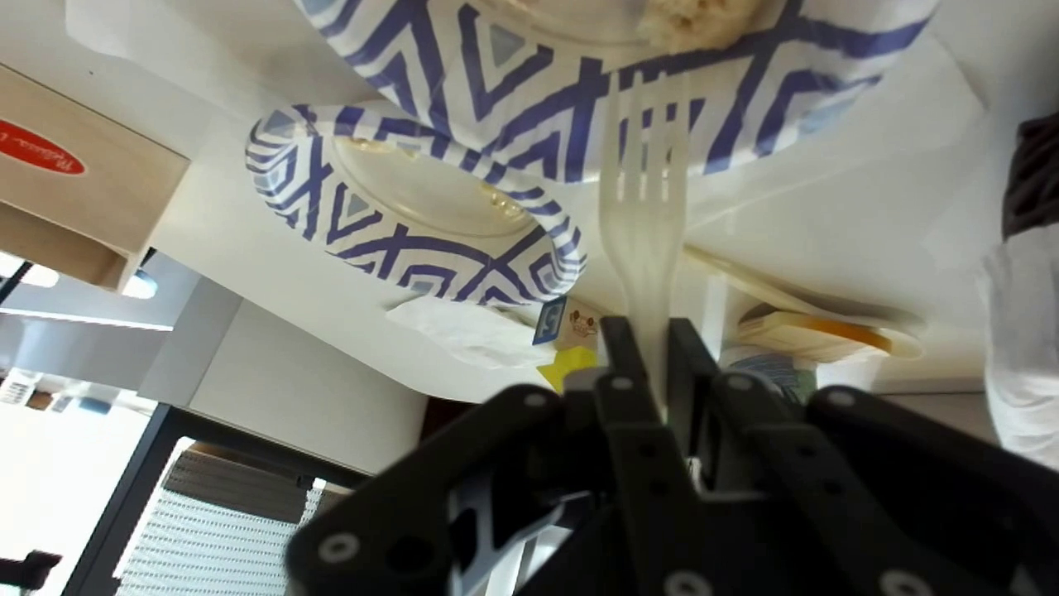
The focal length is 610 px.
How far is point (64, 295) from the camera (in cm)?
141.8
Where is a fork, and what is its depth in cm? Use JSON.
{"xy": [645, 209], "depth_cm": 17.8}
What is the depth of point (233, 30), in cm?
23.1
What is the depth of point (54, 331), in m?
1.36
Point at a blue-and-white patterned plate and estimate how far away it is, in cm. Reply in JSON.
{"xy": [457, 249], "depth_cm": 32.8}
